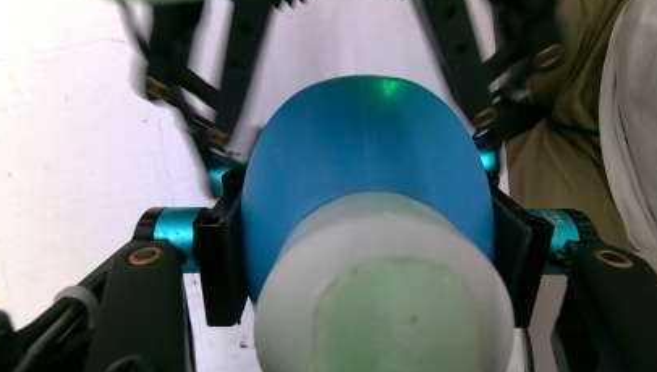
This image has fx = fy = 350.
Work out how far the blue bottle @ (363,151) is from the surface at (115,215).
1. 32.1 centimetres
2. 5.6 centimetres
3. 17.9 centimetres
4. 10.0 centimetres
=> 1
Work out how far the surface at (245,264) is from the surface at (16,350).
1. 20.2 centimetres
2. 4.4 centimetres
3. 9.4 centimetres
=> 2
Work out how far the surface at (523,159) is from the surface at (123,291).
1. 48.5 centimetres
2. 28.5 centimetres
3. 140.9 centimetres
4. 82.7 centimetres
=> 1
